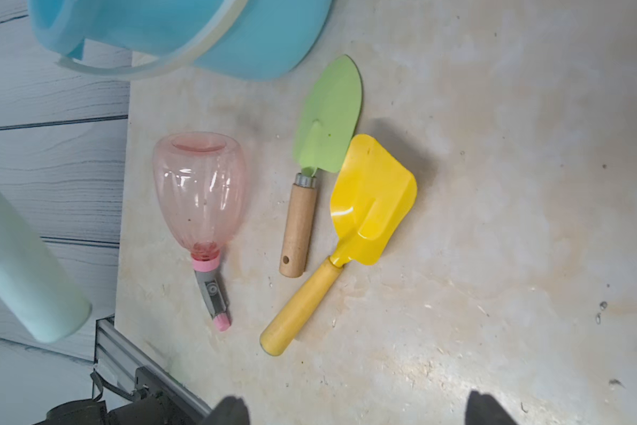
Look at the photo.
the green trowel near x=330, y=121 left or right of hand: left
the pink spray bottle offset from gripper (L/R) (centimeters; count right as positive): -14.9
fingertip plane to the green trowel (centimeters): 23.7
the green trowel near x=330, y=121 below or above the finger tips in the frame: above
